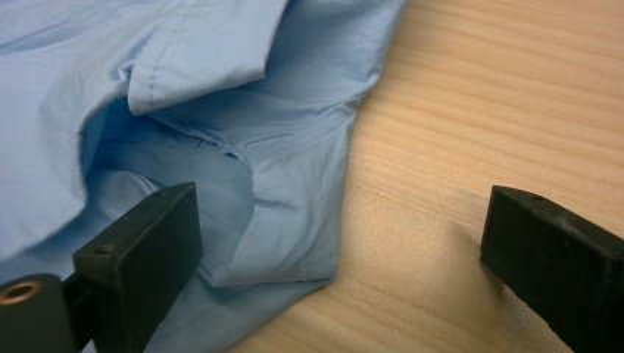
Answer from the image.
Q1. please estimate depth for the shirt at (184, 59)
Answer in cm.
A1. approx. 8.3 cm

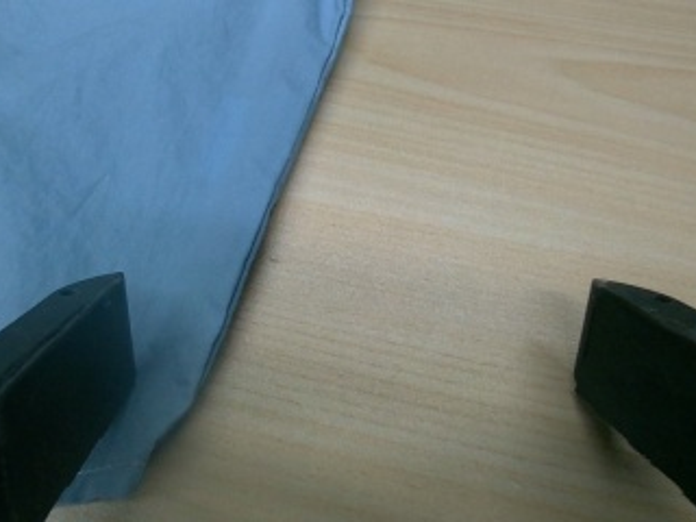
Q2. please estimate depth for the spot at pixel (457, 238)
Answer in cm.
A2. approx. 12.0 cm

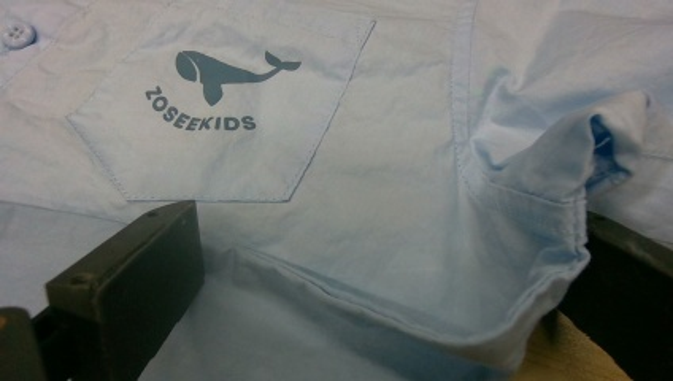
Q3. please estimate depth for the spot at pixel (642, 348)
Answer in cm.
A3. approx. 6.4 cm

